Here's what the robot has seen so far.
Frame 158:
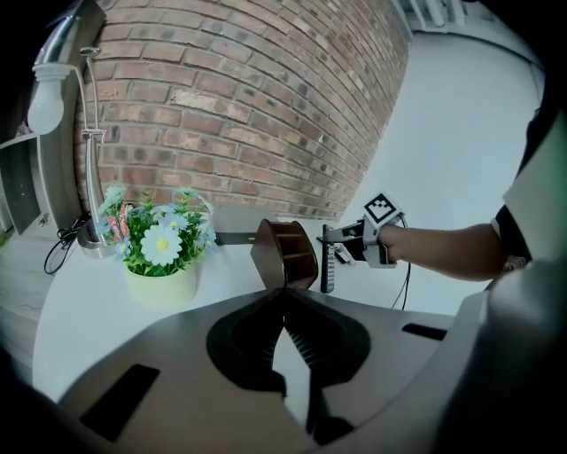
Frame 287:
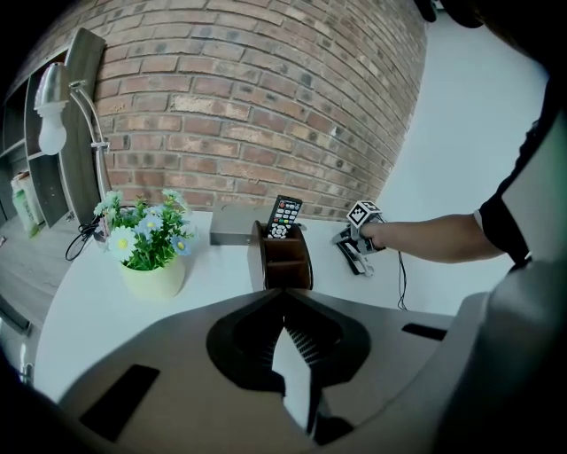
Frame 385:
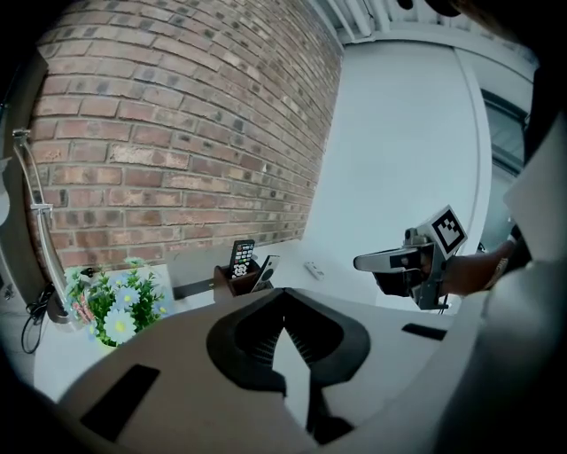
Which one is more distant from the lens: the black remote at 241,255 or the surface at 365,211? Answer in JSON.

{"value": "surface at 365,211"}

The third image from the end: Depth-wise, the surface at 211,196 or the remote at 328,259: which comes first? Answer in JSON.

{"value": "remote at 328,259"}

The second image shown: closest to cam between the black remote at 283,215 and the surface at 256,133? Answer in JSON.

{"value": "black remote at 283,215"}

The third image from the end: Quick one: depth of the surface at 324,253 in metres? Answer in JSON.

{"value_m": 0.340}

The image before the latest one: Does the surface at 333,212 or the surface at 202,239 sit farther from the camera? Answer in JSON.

{"value": "surface at 333,212"}

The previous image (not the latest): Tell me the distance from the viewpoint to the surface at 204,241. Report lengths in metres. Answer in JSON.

{"value_m": 0.348}

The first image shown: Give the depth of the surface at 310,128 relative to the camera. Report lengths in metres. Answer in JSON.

{"value_m": 0.460}

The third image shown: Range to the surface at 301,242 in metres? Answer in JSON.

{"value_m": 0.953}

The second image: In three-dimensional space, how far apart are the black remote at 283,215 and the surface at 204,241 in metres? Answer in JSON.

{"value_m": 0.250}

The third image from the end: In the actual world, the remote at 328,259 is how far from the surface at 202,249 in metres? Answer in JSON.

{"value_m": 0.289}

